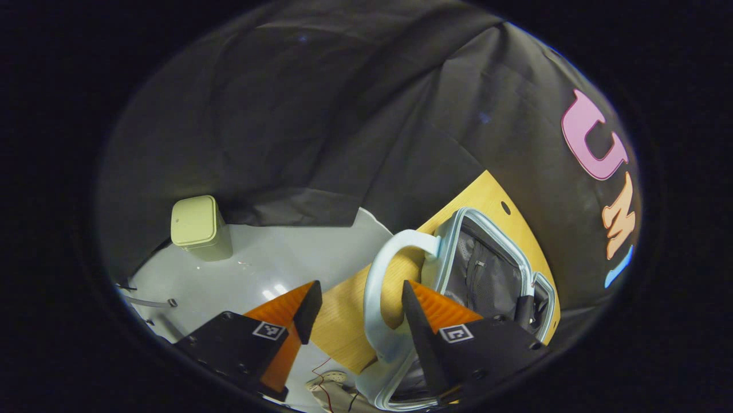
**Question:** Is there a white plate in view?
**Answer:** nope

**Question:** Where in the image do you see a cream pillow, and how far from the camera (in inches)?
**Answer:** cream pillow not visible

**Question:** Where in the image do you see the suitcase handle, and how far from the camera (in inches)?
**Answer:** (377, 287), 5 inches

